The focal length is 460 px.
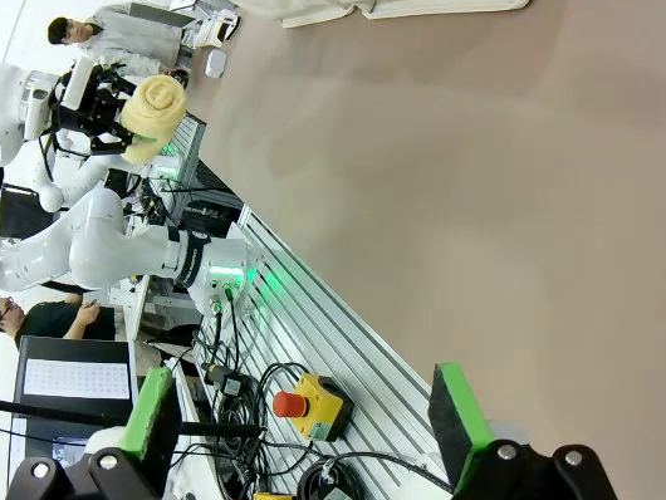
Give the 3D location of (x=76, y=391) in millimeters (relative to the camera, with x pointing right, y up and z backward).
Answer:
(-701, -387, -1066)

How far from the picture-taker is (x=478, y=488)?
0.301 ft

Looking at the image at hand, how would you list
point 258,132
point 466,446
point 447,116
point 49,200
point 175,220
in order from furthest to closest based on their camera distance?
point 175,220
point 49,200
point 258,132
point 447,116
point 466,446

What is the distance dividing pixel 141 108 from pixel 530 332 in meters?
0.569

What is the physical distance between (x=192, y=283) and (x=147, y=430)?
91.8 cm

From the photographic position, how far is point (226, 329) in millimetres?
1030

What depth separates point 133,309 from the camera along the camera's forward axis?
2.225m

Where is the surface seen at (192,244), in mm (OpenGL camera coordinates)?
(-307, 13, -968)

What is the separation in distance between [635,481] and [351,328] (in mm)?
514

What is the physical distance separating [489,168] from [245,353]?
2.446ft

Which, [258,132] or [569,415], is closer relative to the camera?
[569,415]

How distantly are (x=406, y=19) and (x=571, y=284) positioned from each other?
0.359 meters

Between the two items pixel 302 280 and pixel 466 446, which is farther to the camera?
pixel 302 280

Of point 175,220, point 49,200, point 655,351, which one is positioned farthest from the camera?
point 175,220

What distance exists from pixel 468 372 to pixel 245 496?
68.6 cm

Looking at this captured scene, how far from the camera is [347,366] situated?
67.1 centimetres

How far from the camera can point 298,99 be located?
0.666 metres

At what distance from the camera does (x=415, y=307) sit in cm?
37.6

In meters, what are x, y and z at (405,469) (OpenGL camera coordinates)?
(0.091, -0.269, -0.512)

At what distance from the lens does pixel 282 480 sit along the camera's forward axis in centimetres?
73.5

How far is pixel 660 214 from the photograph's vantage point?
0.219 metres

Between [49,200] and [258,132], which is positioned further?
[49,200]

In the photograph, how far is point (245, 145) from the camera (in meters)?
0.815
